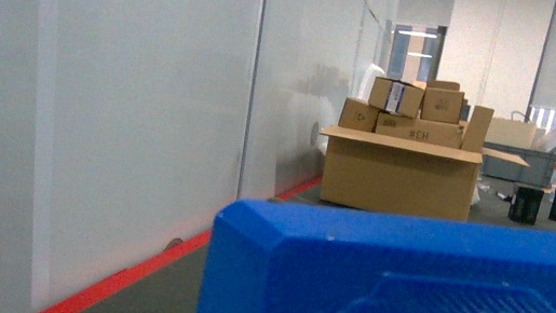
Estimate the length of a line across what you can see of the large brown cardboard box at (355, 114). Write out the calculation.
Real span ≈ 12.4 cm
Edges: (342, 110), (376, 121)
Apparent span = √((376 − 342)² + (121 − 110)²) = 36 px
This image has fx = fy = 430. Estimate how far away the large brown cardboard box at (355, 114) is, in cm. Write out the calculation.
Distance = focal length × real span / apparent span = 430 × 12.4 / 36 = 148.1 cm
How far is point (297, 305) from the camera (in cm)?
7.0
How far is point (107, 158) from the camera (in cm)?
70.9
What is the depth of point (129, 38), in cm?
70.3
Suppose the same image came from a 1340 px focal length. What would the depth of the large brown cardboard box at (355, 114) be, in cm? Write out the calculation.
Distance = focal length × real span / apparent span = 1340 × 12.4 / 36 = 461.6 cm
